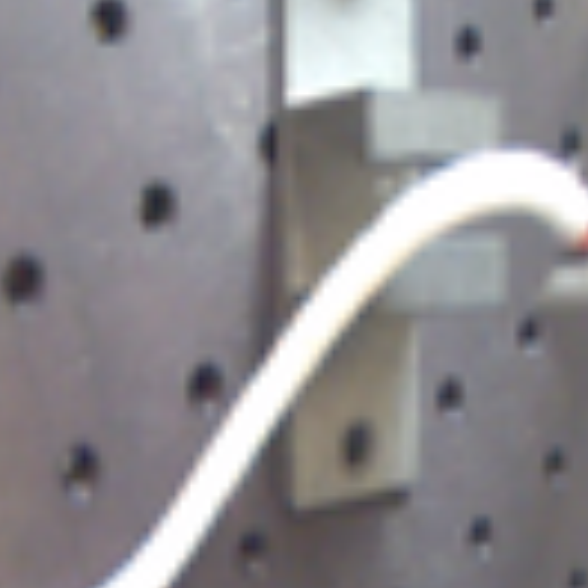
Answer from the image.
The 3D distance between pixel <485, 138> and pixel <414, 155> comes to 1.5 centimetres.
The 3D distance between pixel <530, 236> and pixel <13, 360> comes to 11.3 centimetres.
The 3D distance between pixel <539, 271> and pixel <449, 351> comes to 2.9 centimetres.
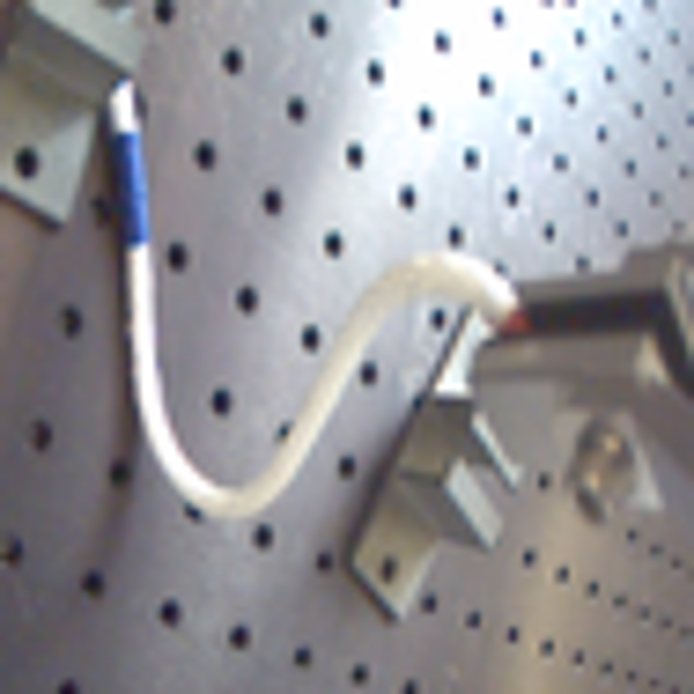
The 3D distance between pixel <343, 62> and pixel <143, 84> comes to 7.1 centimetres.
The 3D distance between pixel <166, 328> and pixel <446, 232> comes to 11.0 centimetres.
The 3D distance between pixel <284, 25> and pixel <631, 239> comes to 19.5 centimetres.
